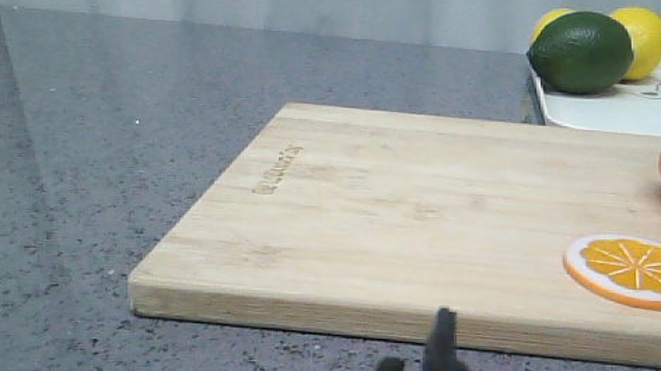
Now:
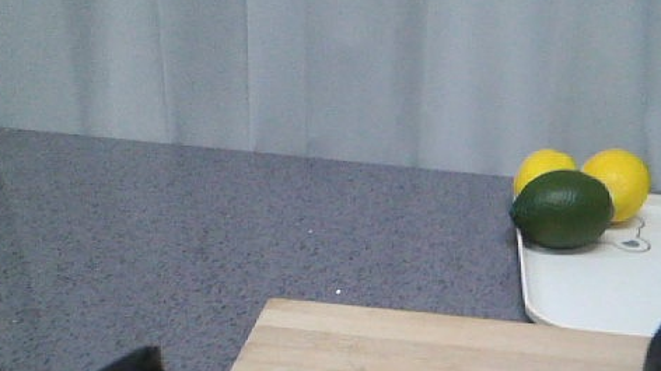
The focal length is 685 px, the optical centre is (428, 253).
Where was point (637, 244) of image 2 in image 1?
[656, 94]
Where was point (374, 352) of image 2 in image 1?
[396, 135]
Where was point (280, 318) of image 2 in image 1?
[300, 114]
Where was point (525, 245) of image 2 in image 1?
[543, 91]
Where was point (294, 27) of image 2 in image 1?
out of view
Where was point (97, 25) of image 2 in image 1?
out of view
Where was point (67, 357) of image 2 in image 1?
[84, 141]
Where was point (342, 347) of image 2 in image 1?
[363, 132]
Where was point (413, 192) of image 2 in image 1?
[426, 59]
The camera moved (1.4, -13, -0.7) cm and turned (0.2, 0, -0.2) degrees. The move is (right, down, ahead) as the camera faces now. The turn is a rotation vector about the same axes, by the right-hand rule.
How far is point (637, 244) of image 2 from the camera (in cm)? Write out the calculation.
In image 1: (656, 94)
Lens distortion: small
With the camera's turn undone = (656, 94) rotated by (-0.2, 0, 0.2) degrees = (656, 97)
Parallax in y = 97 - 244 = -147 px
Pixels from centre = 97 - 253 = -156 px
Depth = (focal length * move down - pixels from centre * move ahead) / parallax = (685 * (-13) - (-156) * (-0.7)) / (-147) = (-8905 - 109.2) / (-147) = -9014.2 / (-147) = 61.3 cm
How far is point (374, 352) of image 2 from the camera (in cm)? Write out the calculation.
In image 1: (396, 135)
Lens distortion: small
With the camera's turn undone = (396, 135) rotated by (-0.2, 0, 0.2) degrees = (396, 137)
Parallax in y = 137 - 352 = -215 px
Pixels from centre = 137 - 253 = -116 px
Depth = (focal length * move down - pixels from centre * move ahead) / parallax = (685 * (-13) - (-116) * (-0.7)) / (-215) = (-8905 - 81.2) / (-215) = -8986.2 / (-215) = 41.8 cm
